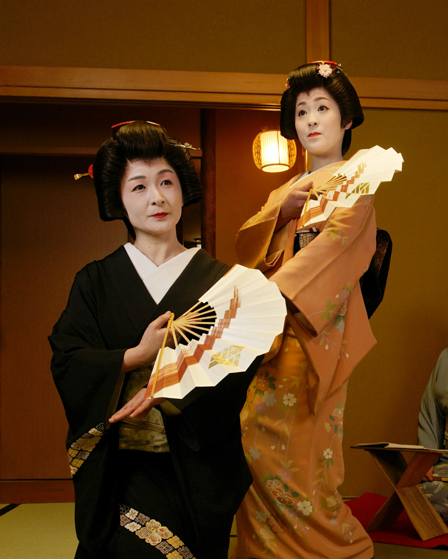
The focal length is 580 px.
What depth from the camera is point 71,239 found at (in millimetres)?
5248

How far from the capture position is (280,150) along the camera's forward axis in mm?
4609

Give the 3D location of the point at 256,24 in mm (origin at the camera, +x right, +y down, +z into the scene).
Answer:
(189, -1504, 3467)

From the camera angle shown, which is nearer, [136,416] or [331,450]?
[136,416]

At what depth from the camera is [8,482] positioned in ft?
15.7

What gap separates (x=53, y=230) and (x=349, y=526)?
401 cm

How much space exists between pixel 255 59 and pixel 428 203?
133 cm

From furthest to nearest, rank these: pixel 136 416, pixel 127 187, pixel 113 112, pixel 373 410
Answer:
pixel 113 112, pixel 373 410, pixel 127 187, pixel 136 416

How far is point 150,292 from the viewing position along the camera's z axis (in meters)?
1.76

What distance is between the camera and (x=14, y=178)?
5.29m

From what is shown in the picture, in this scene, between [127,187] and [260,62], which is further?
[260,62]

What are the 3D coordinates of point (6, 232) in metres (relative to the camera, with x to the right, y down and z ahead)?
(-1.93, -0.42, 5.21)

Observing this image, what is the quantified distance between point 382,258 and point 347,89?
2.13 feet

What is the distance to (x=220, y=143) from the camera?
17.3ft

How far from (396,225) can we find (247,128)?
7.61 ft

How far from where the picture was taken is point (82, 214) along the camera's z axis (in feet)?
17.3

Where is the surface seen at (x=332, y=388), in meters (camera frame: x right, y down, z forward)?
(0.37, 0.37, 1.97)

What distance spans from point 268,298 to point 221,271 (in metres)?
0.39

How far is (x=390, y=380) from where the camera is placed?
3315 mm

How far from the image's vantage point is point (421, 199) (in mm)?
3444

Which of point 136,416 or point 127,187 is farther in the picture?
point 127,187

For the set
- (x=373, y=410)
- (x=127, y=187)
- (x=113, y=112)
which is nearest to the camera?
(x=127, y=187)

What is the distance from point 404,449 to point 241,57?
2.35 metres
